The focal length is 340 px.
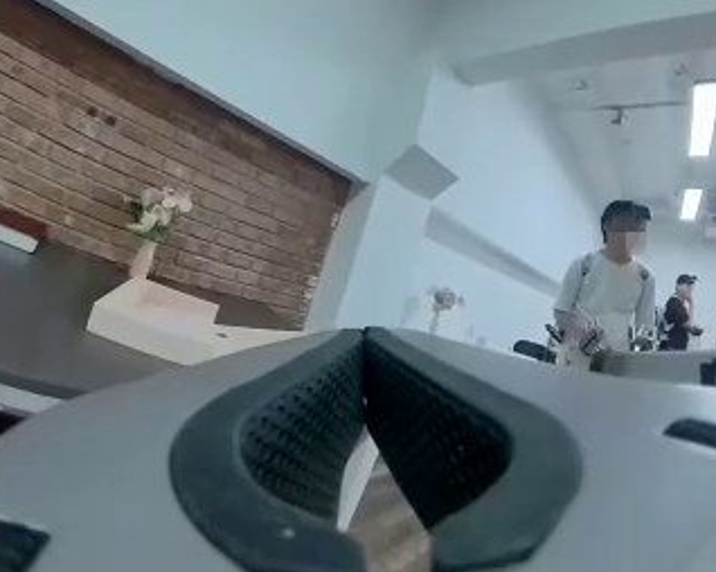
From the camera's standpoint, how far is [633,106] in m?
2.370

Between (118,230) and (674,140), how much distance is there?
4.849m

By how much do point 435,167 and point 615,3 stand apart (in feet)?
3.602

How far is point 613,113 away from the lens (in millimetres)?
2554

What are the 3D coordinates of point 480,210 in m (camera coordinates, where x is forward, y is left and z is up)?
(2.292, -0.875, 0.504)

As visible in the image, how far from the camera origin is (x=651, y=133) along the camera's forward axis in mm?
2760

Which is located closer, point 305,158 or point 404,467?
point 404,467

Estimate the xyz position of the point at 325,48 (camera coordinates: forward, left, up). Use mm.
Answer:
(1186, 148, 988)

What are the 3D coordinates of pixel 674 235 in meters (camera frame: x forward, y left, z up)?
(4.539, -5.346, 0.451)

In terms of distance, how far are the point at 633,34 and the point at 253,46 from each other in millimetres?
1512

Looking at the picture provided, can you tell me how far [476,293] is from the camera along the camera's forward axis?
277.3cm

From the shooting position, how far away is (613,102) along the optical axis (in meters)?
2.499

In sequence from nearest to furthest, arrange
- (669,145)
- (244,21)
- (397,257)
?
(244,21), (397,257), (669,145)

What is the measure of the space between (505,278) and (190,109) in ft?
9.741

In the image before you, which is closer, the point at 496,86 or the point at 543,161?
the point at 496,86

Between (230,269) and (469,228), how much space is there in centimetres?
156.8

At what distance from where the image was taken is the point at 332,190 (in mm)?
1577

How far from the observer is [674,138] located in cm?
267.1

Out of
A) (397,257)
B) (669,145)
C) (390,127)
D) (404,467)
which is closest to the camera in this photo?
(404,467)

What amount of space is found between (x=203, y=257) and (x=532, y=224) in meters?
2.890

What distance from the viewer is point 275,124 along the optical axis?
3.795 feet

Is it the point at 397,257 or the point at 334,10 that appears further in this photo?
the point at 397,257

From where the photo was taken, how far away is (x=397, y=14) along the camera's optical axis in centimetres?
137.7
